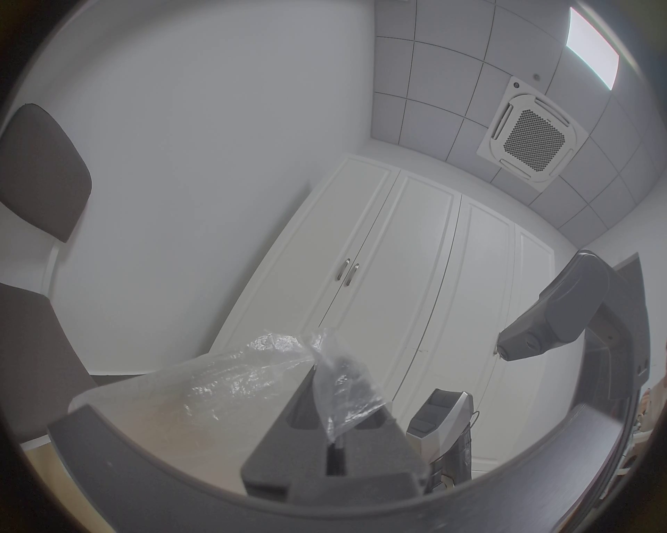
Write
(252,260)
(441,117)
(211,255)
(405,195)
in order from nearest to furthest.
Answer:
1. (211,255)
2. (405,195)
3. (252,260)
4. (441,117)

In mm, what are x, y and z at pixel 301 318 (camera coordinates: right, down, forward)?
(-131, 213, 725)

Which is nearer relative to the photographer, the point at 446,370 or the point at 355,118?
the point at 446,370

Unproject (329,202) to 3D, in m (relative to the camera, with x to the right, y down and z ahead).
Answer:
(-0.022, -0.343, 0.918)

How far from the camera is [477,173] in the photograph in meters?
1.532

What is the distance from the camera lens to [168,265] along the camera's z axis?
1.853 ft

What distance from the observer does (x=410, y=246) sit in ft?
2.595

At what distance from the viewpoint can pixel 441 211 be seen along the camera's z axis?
84.1 cm

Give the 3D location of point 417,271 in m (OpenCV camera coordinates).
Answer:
(0.369, 0.020, 0.747)

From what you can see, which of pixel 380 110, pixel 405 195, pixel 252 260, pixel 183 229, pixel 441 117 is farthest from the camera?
pixel 380 110

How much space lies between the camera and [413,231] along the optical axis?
814mm

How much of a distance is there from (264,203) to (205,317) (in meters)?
0.732

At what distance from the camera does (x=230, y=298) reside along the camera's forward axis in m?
1.024

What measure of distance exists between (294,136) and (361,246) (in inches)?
29.50

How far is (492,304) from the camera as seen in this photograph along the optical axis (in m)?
0.653

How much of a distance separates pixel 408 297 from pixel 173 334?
1.136 meters

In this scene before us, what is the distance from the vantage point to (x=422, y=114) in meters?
1.354

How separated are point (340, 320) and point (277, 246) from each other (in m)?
0.460

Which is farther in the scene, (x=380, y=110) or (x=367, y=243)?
(x=380, y=110)

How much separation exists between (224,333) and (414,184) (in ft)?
4.116

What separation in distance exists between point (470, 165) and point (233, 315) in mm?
2499

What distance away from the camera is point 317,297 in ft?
2.457

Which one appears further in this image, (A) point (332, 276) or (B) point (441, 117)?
(B) point (441, 117)
